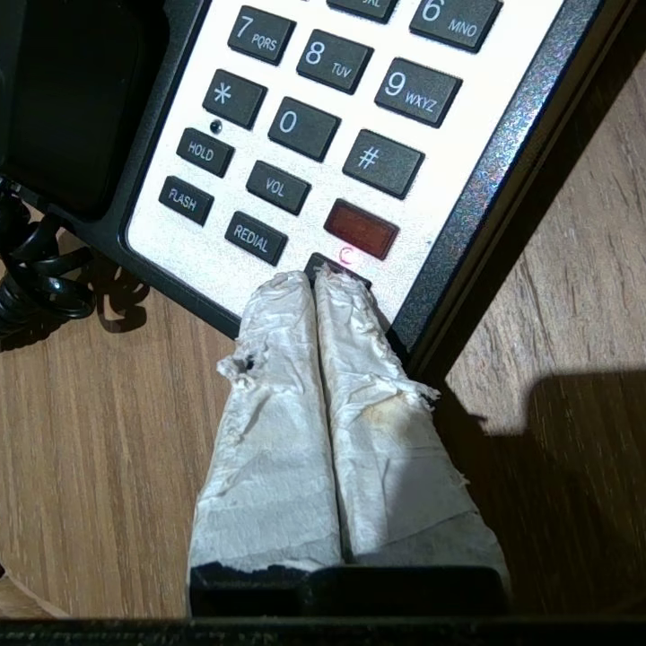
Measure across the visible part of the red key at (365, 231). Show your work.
Physical size ≈ 1.5 cm
Opposite edges: (329, 213), (392, 244)
Size in the image = √((392 − 329)² + (244 − 213)²) = 70 px
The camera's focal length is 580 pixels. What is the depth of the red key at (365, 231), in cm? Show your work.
Distance from the camera = focal length × physical size ÷ size in the image = 580 × 1.5 ÷ 70 = 12.4 cm
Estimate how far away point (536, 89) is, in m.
0.102
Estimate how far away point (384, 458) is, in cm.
7.9
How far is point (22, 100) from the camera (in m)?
0.127
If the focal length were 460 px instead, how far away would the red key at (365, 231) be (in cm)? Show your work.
Distance from the camera = focal length × physical size ÷ size in the image = 460 × 1.5 ÷ 70 = 9.9 cm
